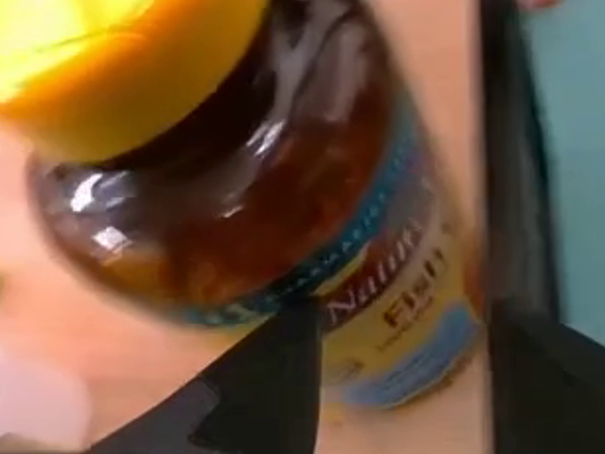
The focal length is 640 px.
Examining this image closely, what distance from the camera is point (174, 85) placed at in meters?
0.079

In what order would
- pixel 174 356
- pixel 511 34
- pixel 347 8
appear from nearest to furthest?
1. pixel 347 8
2. pixel 511 34
3. pixel 174 356

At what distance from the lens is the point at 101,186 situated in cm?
9.5

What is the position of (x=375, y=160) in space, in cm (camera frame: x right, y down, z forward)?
(1.1, -1.0, 9.8)

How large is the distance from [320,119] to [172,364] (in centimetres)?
14.3

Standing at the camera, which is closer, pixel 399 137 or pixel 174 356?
pixel 399 137

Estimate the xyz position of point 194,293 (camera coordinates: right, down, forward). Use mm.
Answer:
(-16, 10, 98)

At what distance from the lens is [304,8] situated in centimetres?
9.7

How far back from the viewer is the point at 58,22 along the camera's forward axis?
0.075m

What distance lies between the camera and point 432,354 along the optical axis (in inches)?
5.85

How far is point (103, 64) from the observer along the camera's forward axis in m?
0.074

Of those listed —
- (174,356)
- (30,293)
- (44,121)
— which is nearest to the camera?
(44,121)

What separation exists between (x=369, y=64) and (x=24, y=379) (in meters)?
0.149

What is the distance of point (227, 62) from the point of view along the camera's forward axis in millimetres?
82

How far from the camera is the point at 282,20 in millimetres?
95

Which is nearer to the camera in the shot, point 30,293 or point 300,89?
point 300,89

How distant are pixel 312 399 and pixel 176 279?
0.027 m

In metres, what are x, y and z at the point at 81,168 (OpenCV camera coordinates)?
(-0.032, -0.009, 0.096)

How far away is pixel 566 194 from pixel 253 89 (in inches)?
11.50

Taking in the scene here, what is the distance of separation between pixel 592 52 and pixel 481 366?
27.4 centimetres

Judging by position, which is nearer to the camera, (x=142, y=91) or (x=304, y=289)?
(x=142, y=91)

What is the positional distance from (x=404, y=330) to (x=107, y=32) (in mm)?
84

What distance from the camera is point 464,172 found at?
7.92 inches
